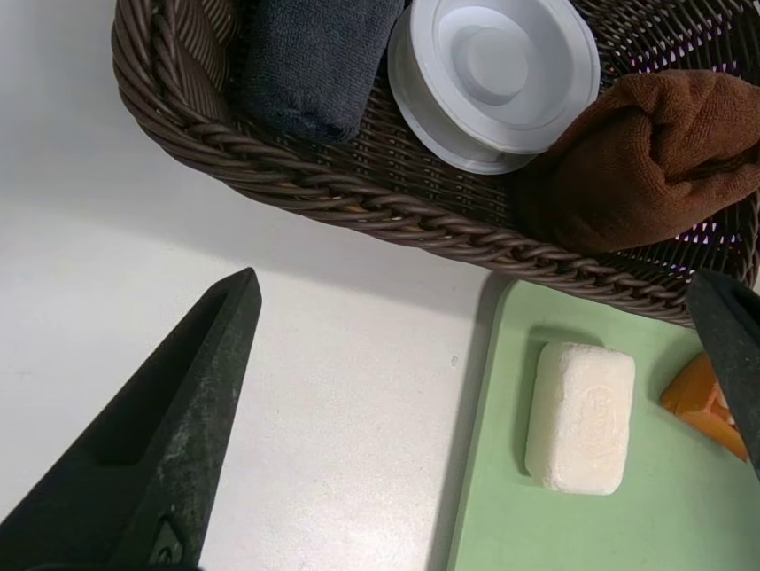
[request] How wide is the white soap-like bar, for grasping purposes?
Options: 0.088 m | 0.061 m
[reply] 0.061 m
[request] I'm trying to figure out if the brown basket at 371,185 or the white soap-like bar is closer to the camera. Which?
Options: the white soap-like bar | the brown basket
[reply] the brown basket
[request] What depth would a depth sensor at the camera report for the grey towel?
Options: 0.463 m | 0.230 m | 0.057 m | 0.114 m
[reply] 0.230 m
